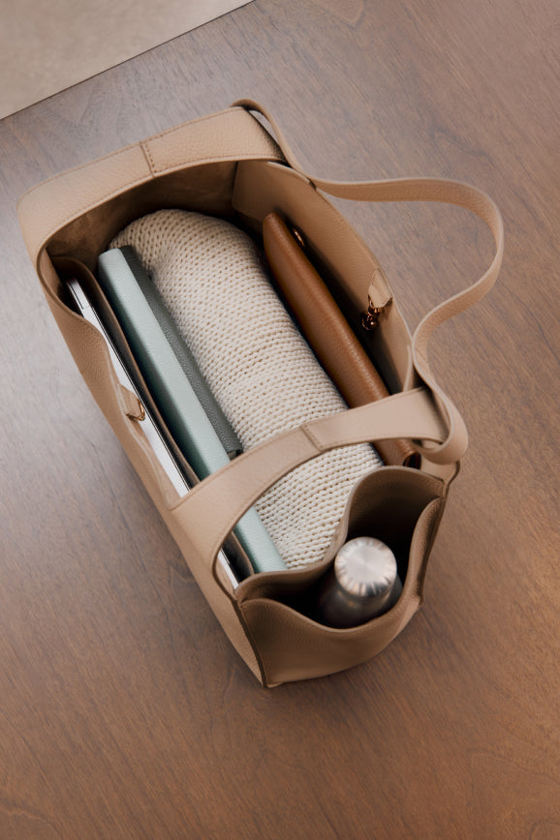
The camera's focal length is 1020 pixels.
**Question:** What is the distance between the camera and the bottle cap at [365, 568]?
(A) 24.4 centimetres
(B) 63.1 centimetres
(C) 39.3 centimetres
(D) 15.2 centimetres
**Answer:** (B) 63.1 centimetres

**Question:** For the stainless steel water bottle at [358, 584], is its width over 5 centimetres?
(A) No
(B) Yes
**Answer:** (B) Yes

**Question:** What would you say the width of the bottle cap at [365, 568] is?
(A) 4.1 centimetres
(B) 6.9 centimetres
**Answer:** (A) 4.1 centimetres

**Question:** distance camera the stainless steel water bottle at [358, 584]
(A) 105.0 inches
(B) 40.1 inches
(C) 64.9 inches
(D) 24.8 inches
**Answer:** (D) 24.8 inches

